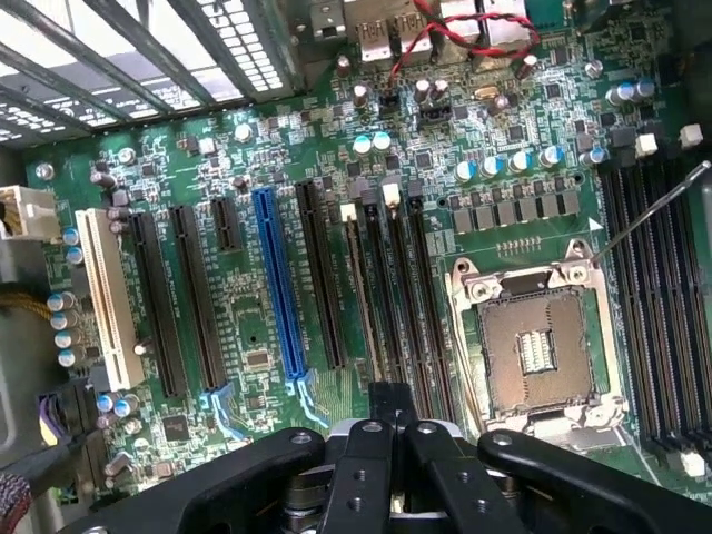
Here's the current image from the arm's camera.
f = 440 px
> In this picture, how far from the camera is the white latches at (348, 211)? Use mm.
192
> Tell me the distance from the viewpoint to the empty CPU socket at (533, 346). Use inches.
8.4
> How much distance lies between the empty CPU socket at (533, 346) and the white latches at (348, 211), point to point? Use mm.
111
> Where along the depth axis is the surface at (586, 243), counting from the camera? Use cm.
21.0
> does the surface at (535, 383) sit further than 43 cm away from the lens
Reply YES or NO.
NO
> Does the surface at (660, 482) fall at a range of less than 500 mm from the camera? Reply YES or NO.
YES
